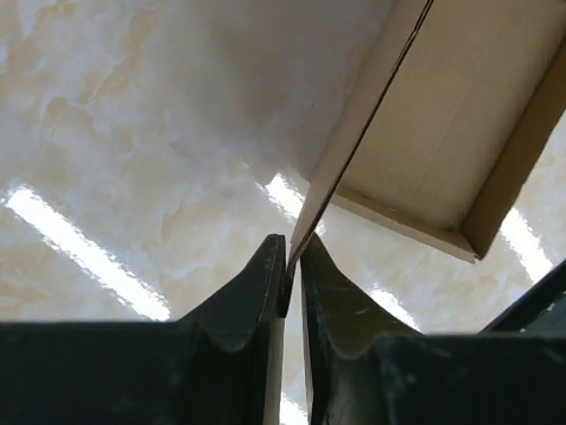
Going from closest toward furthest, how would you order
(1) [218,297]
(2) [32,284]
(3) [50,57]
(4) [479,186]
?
(1) [218,297] < (3) [50,57] < (2) [32,284] < (4) [479,186]

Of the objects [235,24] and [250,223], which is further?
[250,223]

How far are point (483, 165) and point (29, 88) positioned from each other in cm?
21.7

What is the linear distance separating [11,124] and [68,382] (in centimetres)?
19.2

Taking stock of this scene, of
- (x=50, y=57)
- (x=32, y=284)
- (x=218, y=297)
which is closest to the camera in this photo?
(x=218, y=297)

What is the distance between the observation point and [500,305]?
11.10 inches

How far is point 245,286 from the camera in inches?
3.89

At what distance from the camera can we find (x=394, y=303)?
0.867ft

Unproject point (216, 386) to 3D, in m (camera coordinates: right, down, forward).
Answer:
(-0.006, 0.017, 0.046)

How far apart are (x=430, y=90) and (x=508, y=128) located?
4.8cm

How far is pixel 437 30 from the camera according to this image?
8.54 inches

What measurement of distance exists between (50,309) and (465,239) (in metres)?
0.21

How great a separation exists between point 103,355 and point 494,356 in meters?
0.03

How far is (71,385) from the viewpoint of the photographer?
33 mm

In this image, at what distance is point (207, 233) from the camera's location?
226 millimetres

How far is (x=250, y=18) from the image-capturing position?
0.641 ft

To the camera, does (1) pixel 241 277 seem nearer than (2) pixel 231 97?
Yes

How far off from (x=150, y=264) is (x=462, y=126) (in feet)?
0.56

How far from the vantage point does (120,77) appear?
193 mm

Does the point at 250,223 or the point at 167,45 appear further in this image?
the point at 250,223

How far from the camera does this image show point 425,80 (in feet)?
0.73

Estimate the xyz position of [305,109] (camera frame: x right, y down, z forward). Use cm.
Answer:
(1.1, -4.8, 21.5)

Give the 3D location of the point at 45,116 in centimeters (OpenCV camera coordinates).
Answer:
(-9.9, -4.0, 19.2)
